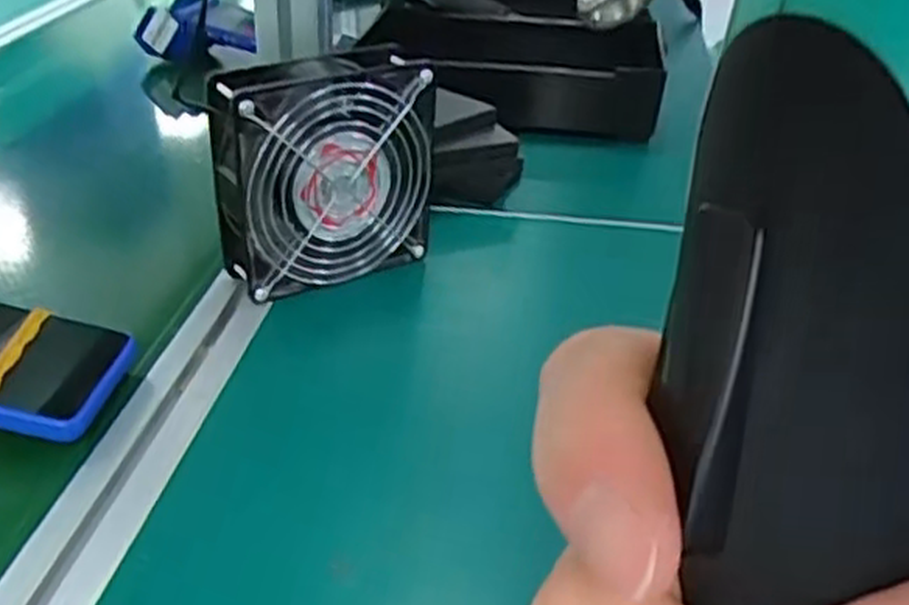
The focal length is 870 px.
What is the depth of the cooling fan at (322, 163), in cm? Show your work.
Endpoints: (320, 56), (320, 288)
True size ≈ 13.0 cm
Size in the image = 288 - 56 = 232 px
Depth = focal length × true size / size in the image = 870 × 13.0 / 232 = 48.8 cm
